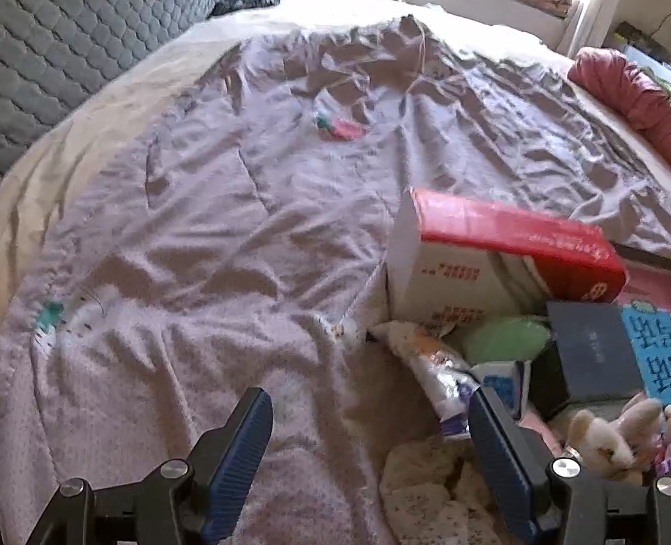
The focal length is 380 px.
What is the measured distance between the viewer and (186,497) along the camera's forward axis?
0.068 metres

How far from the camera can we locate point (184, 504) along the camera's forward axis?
6.6 cm

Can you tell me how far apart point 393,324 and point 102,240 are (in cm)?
24.0

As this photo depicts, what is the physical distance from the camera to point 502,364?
0.186 metres

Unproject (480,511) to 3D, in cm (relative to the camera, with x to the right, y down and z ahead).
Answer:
(7.4, 12.6, 16.0)

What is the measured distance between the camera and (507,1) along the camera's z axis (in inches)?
83.96

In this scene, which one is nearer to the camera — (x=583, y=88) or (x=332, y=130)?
(x=332, y=130)

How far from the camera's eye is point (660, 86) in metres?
0.756

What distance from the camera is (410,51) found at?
58.8 cm

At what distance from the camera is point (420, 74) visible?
0.590m

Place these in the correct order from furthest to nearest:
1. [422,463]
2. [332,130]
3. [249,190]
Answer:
1. [332,130]
2. [249,190]
3. [422,463]

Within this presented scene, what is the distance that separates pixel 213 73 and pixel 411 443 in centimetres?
56.2

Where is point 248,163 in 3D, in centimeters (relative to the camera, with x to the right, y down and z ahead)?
(-9.2, -11.5, 37.7)

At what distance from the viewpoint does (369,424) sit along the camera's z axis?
213mm

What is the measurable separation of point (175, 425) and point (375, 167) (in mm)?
333

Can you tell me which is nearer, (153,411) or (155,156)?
(153,411)

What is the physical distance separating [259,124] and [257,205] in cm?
15.6

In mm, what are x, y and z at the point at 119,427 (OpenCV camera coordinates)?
(-132, 89, 185)

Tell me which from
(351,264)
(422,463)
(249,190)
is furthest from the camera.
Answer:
(249,190)

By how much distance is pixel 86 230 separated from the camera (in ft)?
0.902

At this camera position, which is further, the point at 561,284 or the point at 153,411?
the point at 561,284

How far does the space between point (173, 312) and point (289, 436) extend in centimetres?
12.1

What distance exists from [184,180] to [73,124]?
0.265 meters
